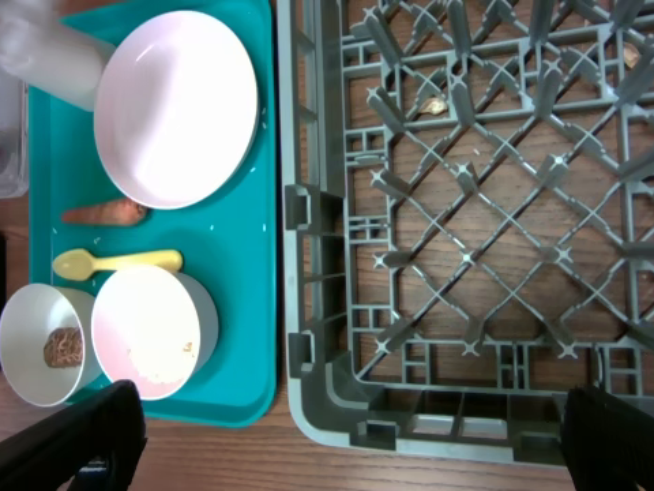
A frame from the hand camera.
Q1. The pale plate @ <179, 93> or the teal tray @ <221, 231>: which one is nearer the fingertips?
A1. teal tray

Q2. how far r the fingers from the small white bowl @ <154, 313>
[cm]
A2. 37.4

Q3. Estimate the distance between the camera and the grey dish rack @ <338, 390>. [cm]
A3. 32.1

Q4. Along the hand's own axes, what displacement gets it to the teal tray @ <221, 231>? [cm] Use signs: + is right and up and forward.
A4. (-12.4, -9.1, 31.0)

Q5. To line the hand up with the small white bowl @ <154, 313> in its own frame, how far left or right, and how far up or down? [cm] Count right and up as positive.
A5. (-18.8, -16.2)

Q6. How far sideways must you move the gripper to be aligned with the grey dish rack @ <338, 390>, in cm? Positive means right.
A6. -1.1

